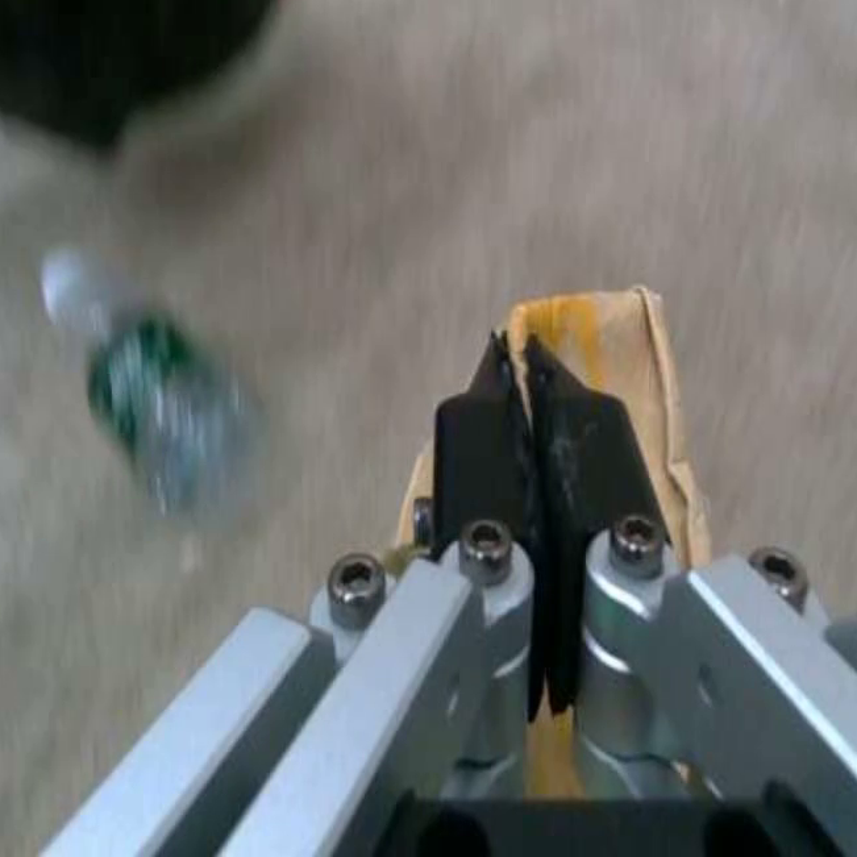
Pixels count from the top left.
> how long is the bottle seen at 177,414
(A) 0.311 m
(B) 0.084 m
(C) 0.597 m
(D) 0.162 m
D
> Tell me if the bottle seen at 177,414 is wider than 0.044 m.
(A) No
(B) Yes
B
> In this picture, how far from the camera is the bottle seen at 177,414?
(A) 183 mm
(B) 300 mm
B
